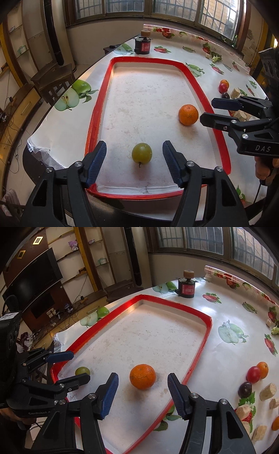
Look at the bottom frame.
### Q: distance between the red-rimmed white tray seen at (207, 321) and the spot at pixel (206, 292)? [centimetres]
approximately 23.4 cm

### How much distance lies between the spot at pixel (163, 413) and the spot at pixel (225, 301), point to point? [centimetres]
approximately 40.4 cm

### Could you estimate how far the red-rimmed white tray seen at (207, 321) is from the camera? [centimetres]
approximately 19.5 cm

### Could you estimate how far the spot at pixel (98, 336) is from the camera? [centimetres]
approximately 23.0 cm

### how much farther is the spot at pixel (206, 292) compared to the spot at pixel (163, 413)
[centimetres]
approximately 21.6 cm

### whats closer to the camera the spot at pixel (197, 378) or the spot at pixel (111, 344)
the spot at pixel (197, 378)

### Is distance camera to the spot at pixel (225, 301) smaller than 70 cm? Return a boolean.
true

